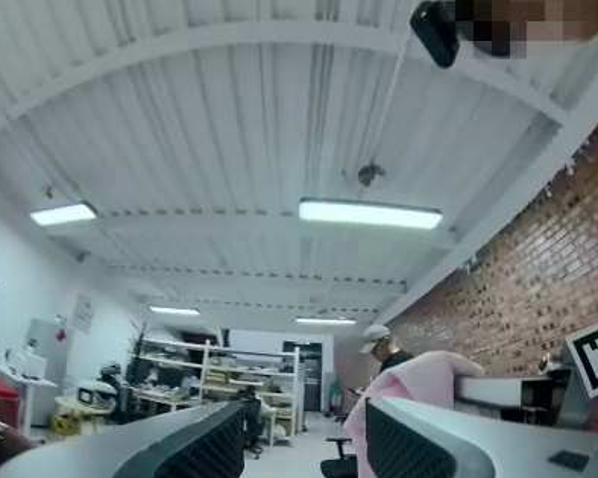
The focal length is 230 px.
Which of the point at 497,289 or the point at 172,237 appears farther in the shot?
the point at 172,237

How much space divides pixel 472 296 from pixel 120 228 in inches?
165.08

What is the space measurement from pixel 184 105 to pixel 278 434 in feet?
16.681

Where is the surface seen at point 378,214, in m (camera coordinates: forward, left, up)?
(1.807, -0.637, 0.209)

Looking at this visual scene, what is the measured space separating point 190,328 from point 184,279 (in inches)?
95.97

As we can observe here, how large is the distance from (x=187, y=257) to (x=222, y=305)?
2218mm

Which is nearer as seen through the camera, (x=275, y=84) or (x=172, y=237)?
(x=275, y=84)

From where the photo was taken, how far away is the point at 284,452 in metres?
2.849

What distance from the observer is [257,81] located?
146.0cm

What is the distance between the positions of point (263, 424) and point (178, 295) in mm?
3485

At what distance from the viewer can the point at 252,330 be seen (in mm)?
5126

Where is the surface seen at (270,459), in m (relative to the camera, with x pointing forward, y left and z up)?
(2.536, 0.483, -3.371)

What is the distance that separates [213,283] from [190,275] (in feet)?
1.534

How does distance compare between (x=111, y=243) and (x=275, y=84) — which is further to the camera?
(x=111, y=243)

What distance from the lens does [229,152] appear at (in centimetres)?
195.1

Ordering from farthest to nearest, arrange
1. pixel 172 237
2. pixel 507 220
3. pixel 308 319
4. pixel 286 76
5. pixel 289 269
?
pixel 308 319 > pixel 289 269 > pixel 172 237 > pixel 507 220 > pixel 286 76

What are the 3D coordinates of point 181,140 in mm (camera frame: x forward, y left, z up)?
(1843, 993, 872)

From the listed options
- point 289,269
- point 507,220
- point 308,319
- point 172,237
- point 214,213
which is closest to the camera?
point 507,220

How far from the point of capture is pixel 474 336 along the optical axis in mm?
1810

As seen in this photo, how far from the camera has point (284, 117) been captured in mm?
1682

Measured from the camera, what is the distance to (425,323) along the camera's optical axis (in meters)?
2.769

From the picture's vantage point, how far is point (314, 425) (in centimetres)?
451.0

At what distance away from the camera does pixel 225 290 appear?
4531 millimetres
